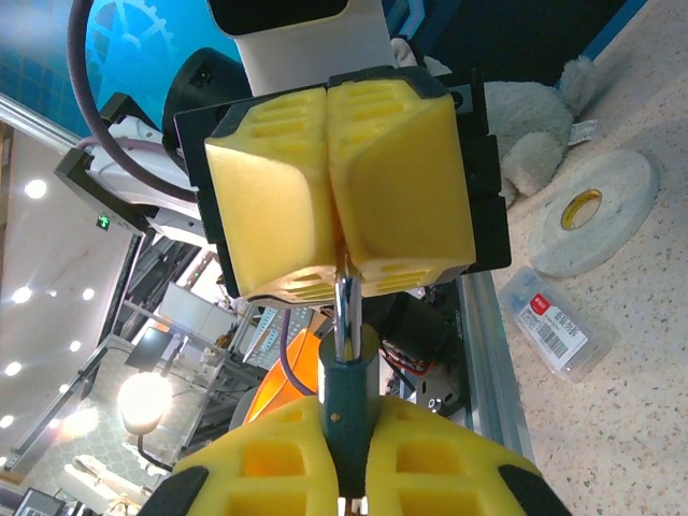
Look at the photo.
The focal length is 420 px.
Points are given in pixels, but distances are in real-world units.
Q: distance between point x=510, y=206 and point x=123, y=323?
about 482.2 cm
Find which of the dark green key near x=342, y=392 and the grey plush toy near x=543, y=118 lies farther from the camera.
the grey plush toy
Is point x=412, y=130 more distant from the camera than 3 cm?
yes
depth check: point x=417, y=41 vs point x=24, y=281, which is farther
point x=24, y=281
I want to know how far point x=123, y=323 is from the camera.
about 450.4 cm
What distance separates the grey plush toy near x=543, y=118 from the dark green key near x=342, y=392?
about 45.2 cm
